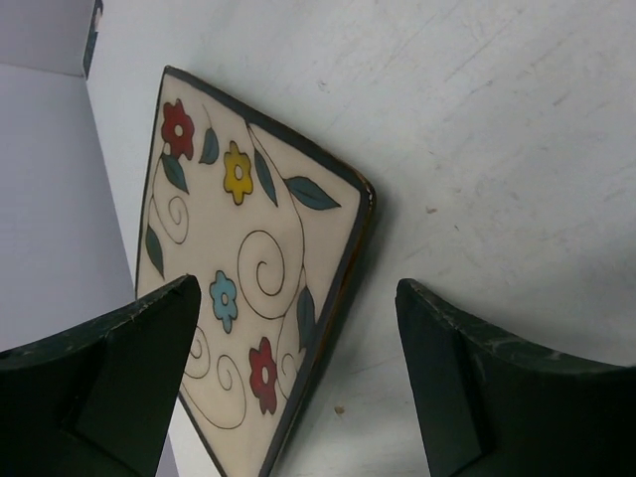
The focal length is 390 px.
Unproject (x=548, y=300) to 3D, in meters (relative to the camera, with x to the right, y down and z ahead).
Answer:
(0.071, 0.017, 0.115)

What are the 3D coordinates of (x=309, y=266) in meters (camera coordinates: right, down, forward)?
(0.000, 0.011, 0.173)

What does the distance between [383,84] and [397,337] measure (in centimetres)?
10.1

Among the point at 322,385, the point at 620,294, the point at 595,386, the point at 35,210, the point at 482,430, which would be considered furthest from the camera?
the point at 35,210

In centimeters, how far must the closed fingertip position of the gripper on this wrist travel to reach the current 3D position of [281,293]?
4.6

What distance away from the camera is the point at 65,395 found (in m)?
0.07

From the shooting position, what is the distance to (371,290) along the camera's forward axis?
16.6cm

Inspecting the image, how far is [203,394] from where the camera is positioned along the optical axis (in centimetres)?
27.0

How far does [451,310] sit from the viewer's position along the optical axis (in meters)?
0.10

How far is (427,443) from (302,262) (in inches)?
3.55

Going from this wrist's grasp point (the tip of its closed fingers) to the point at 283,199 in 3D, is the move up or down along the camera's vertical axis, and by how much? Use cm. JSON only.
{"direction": "up", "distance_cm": 3.7}

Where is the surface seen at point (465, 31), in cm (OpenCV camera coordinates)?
(5.1, -7.0, 12.7)

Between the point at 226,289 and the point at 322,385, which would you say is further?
the point at 226,289

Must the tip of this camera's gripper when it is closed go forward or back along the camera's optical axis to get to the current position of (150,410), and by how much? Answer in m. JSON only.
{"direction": "back", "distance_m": 0.043}

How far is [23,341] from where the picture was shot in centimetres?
37.6

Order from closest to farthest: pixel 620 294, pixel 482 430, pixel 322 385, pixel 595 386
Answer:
pixel 595 386, pixel 482 430, pixel 620 294, pixel 322 385

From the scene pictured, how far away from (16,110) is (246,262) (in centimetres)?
45.1

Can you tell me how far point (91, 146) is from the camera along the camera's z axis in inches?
20.09

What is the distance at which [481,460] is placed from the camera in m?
0.08

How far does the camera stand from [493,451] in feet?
0.23

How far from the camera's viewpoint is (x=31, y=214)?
1.415ft

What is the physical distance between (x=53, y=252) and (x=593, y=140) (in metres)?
0.48

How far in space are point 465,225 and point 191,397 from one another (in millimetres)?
236

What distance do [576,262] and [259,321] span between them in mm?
151

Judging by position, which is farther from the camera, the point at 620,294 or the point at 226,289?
the point at 226,289

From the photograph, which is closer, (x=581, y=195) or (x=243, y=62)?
(x=581, y=195)

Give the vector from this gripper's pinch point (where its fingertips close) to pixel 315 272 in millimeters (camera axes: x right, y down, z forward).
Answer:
(8, -4, 20)
